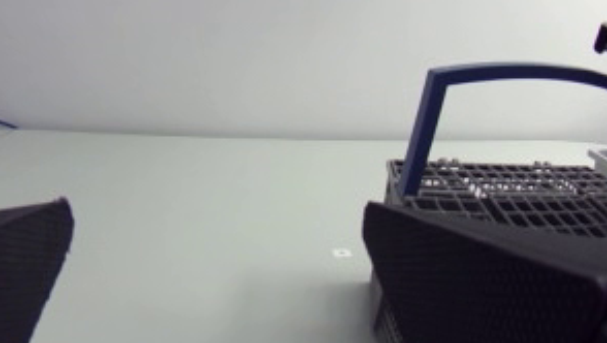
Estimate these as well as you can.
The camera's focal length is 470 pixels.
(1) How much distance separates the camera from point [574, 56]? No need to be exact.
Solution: 90 centimetres
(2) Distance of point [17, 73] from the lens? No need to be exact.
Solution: 69 centimetres
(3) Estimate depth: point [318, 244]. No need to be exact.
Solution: 49 centimetres
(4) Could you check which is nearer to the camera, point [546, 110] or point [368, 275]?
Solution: Point [368, 275]
